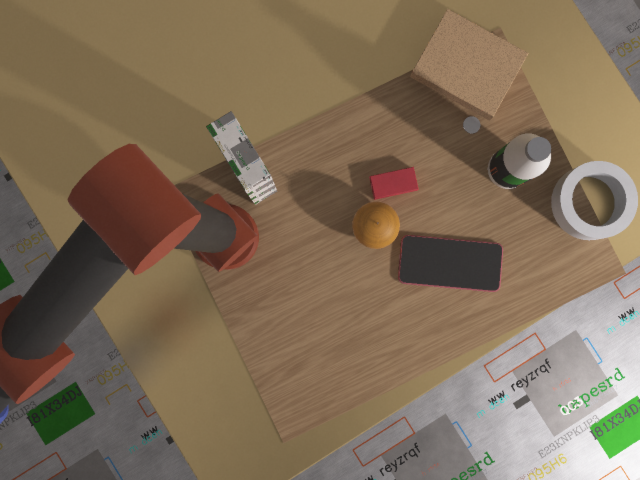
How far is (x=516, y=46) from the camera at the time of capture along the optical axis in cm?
124.7

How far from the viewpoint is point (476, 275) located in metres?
1.249

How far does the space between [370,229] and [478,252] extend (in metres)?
0.169

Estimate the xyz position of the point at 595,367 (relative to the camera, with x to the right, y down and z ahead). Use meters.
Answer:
(0.626, 0.290, 1.976)

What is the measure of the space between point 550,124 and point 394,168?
0.238m

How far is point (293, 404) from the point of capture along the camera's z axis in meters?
1.246

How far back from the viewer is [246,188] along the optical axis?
1080 mm

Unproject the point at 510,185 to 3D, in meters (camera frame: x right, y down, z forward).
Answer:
(0.269, -0.077, 1.226)

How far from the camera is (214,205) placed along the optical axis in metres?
1.126

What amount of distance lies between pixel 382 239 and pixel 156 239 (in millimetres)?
590

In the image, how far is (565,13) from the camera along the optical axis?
4.208 feet

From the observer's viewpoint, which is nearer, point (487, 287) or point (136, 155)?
point (136, 155)

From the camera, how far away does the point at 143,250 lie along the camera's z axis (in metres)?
0.656

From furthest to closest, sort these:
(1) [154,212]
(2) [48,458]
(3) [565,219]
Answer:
(2) [48,458], (3) [565,219], (1) [154,212]

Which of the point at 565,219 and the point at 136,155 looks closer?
the point at 136,155

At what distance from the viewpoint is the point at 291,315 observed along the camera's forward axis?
1254mm

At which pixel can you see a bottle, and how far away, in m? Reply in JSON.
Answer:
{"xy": [519, 161], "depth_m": 1.120}

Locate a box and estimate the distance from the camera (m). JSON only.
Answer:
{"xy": [469, 64], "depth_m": 1.245}

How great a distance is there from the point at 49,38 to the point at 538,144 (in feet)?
2.362
